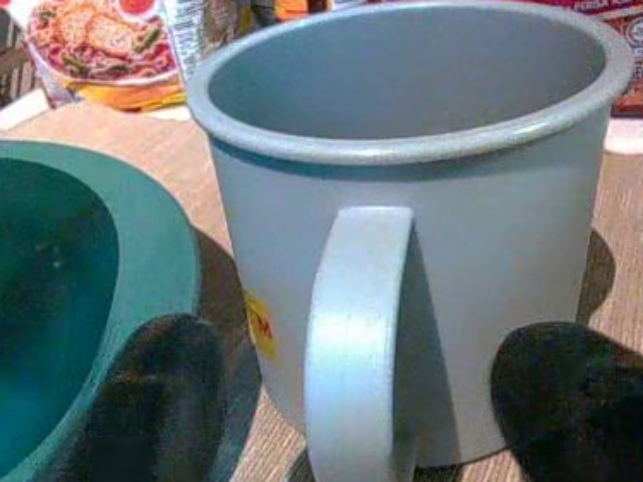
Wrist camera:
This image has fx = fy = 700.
Let me check the distance from the spot at pixel (146, 223) to the spot at pixel (110, 31). Report lengths in millimeters.
190
How much distance separates the camera from the mug near (407, 216), in millimeters?
107
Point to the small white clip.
no small white clip in this image
